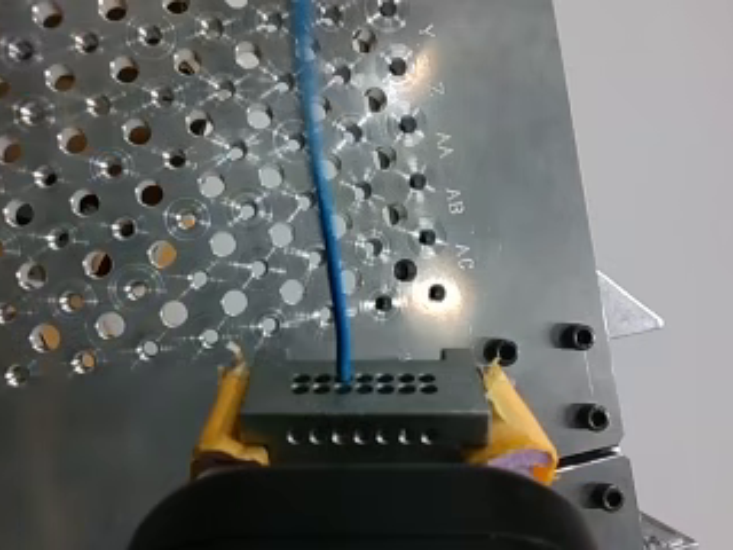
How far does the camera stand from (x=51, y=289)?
218 mm

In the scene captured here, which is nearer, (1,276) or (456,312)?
(1,276)

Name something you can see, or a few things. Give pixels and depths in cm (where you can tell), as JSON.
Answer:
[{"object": "black connector", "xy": [365, 402], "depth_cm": 12.0}, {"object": "blue cable", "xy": [319, 173]}]

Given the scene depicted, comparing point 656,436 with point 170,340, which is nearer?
point 170,340

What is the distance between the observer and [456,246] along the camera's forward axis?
0.806 feet

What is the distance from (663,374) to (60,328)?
233mm

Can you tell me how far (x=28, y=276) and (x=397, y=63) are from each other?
14.2 cm

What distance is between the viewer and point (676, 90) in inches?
11.33

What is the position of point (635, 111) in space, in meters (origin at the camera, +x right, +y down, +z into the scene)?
(0.108, -0.066, 0.284)

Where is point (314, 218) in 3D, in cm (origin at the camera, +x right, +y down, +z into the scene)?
(-1.8, -1.9, 23.5)

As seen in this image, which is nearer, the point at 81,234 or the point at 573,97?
the point at 81,234

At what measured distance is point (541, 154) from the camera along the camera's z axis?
25.3 centimetres

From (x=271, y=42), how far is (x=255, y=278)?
3.12 inches

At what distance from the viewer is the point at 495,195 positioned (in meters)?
0.249

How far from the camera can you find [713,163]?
0.292m

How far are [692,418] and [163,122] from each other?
0.242 meters

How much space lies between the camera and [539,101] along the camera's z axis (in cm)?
25.3

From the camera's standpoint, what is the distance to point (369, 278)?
0.239 meters
